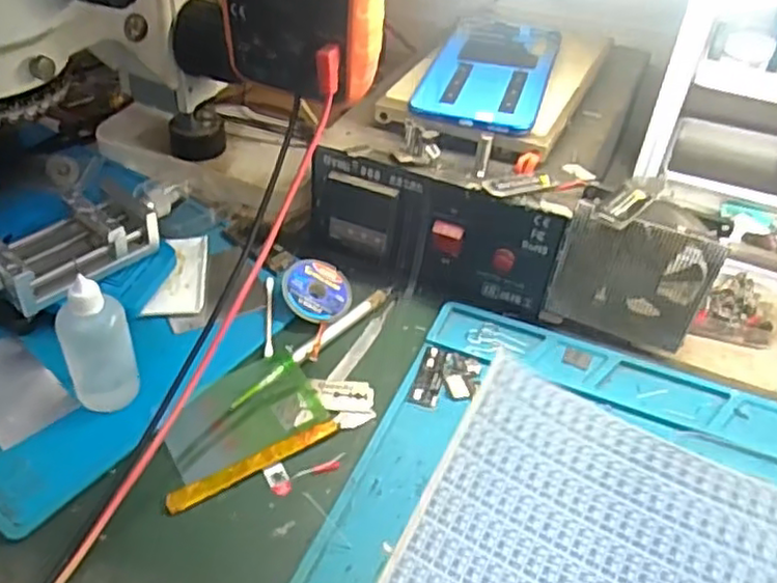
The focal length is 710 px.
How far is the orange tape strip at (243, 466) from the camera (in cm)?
36.9
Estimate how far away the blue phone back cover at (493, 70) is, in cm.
48.1
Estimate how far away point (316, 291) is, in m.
0.453
